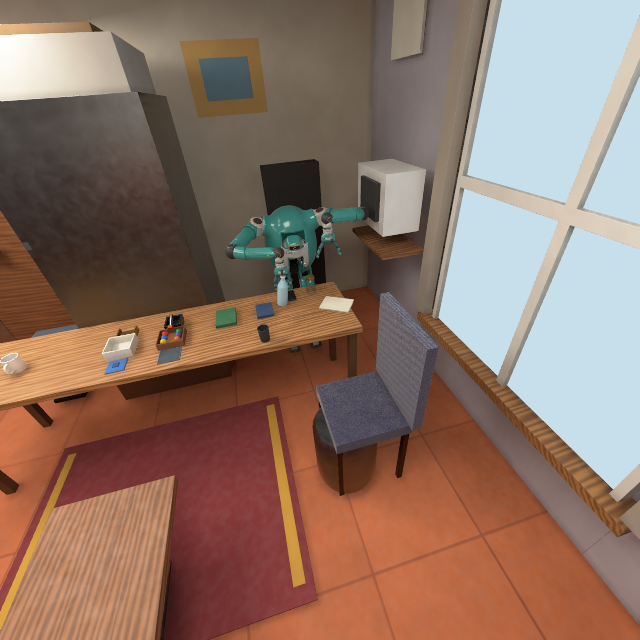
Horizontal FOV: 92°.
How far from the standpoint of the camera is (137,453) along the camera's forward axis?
2.066 meters

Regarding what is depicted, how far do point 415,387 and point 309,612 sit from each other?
3.681 feet

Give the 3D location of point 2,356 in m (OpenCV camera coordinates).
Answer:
(-1.900, 0.218, 1.838)

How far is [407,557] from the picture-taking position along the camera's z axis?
1.525m

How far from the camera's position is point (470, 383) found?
82.10 inches

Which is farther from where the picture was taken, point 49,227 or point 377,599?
point 49,227

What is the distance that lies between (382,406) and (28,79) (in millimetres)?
2330

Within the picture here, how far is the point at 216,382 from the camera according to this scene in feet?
8.430

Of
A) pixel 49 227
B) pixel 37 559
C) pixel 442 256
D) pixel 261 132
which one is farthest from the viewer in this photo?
pixel 261 132

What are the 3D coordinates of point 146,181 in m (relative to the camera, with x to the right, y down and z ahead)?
(-0.951, -0.759, 1.684)

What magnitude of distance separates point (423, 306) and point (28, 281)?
3.291 meters

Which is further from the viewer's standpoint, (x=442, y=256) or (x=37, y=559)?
(x=442, y=256)

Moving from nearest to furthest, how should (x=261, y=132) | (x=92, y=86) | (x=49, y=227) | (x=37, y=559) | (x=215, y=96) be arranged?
(x=37, y=559) < (x=92, y=86) < (x=49, y=227) < (x=215, y=96) < (x=261, y=132)

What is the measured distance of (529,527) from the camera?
5.230ft

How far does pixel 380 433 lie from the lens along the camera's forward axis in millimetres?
1508

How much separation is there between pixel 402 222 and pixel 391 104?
3.494 ft

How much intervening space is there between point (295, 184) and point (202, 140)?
814 mm

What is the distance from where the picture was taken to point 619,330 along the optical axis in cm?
110.0

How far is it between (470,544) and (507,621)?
0.937 ft

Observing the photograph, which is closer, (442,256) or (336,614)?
(336,614)

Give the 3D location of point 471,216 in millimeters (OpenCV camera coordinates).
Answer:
(840, -574, 1703)

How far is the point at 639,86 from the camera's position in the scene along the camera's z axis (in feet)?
3.007

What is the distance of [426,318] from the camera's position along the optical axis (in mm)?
2239
